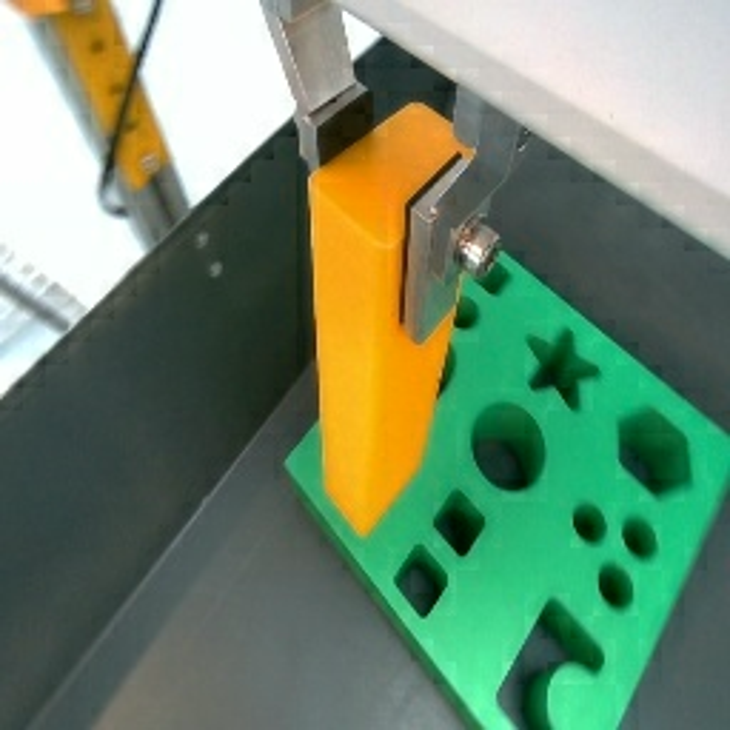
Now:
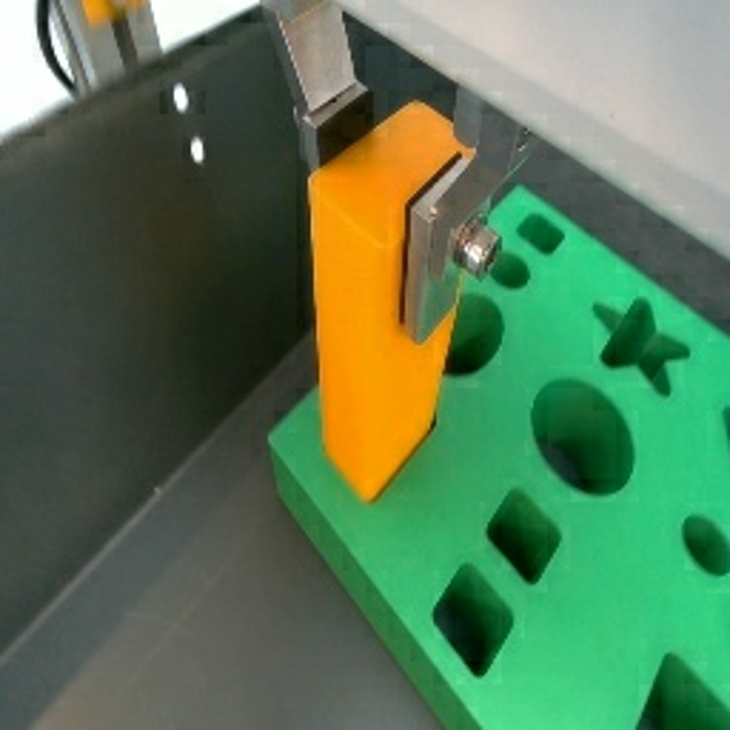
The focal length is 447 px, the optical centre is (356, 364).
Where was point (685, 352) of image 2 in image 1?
[595, 372]
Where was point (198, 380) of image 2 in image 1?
[228, 419]
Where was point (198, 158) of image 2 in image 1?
[219, 269]
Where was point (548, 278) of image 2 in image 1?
[495, 316]
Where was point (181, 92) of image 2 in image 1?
[204, 231]
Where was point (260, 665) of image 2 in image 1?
[283, 619]
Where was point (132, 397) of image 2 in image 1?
[183, 440]
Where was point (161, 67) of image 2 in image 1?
[190, 220]
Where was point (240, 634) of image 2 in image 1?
[268, 599]
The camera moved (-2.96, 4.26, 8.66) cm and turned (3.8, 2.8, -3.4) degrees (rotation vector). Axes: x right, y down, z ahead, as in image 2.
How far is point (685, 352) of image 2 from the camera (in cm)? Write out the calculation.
Same point in image 1: (595, 372)
Lens distortion: small
Corrected for the turn = (595, 372) rotated by (-3.8, -2.8, 3.4) degrees = (567, 414)
Disparity in x = 567 − 685 = -118 px
Pixels from centre = 567 − 356 = 211 px
Depth = (focal length × move right − pixels from centre × move ahead) ÷ disparity = (447 × (-2.96) − 211 × 8.66) ÷ (-118) = (-1323.12 − 1827.26) ÷ (-118) = -3150.38 ÷ (-118) = 26.7 cm
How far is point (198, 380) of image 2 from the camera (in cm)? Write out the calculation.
Same point in image 1: (228, 419)
Lens distortion: small, but non-square pixels can throw off triangulation
Estimated depth ≈ 26.1 cm
